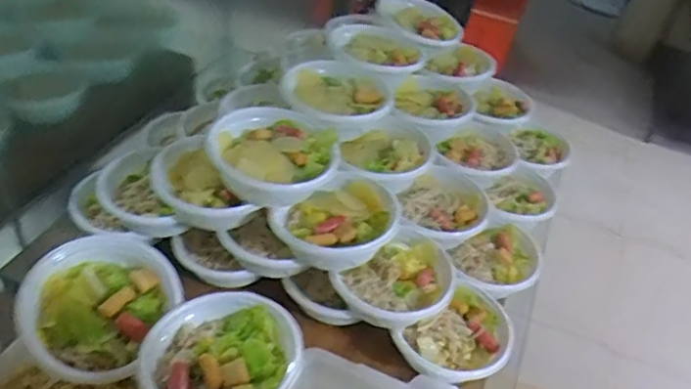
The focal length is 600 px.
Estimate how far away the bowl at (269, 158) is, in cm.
80.0
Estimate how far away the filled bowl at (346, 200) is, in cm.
80.0
